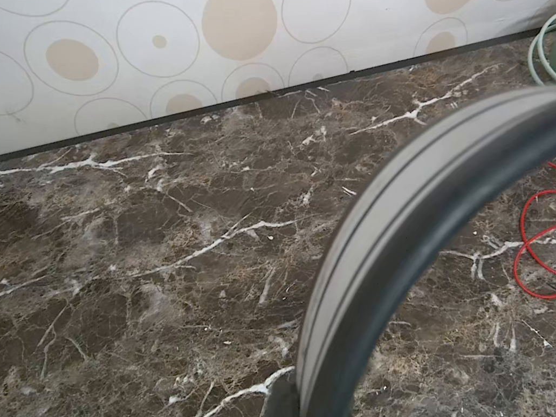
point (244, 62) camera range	55.2cm
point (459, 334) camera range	37.2cm
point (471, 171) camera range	6.0cm
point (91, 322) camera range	42.0cm
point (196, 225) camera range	46.6cm
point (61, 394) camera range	38.9cm
